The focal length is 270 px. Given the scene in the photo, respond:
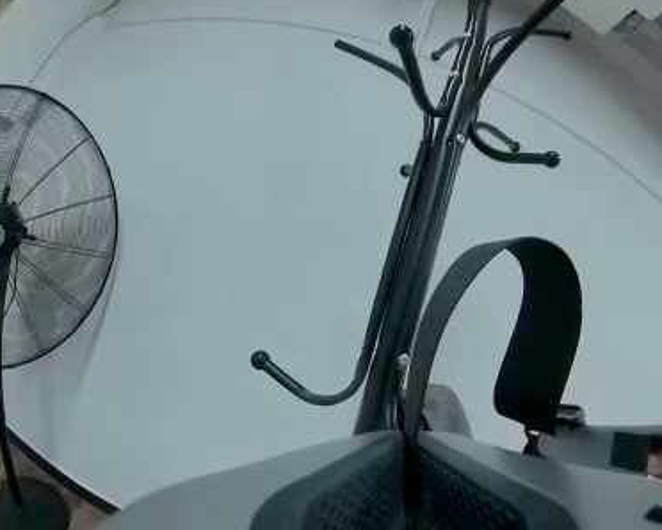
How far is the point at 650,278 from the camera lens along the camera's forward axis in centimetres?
76.7

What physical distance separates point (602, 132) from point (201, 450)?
225.9 centimetres

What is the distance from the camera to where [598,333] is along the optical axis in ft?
2.494

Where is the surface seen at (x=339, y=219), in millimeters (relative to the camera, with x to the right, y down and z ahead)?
(23, -146, 880)

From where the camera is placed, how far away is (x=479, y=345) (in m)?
0.799

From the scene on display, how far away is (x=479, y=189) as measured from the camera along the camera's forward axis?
88.1 cm

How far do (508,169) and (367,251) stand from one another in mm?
656

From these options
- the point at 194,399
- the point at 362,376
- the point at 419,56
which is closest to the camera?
the point at 362,376

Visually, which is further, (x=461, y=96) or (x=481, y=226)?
(x=481, y=226)

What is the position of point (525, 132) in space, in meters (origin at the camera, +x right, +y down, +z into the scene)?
(0.783, -0.603, 0.908)

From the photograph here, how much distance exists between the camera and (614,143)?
2.872 ft

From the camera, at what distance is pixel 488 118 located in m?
0.924

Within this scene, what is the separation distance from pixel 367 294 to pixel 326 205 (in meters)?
0.316

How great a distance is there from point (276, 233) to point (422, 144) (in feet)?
2.127

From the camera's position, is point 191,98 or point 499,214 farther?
point 191,98

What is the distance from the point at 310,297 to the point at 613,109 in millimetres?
1883

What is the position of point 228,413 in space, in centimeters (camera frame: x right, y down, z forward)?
(-35.4, 46.6, 81.0)

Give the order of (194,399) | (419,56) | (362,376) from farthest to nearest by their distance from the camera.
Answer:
(419,56)
(194,399)
(362,376)

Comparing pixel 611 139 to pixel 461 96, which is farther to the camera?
pixel 611 139

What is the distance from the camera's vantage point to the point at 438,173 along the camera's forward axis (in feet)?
0.921

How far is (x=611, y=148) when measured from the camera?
0.873 meters

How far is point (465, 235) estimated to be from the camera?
2.816 feet

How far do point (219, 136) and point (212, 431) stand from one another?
1005mm
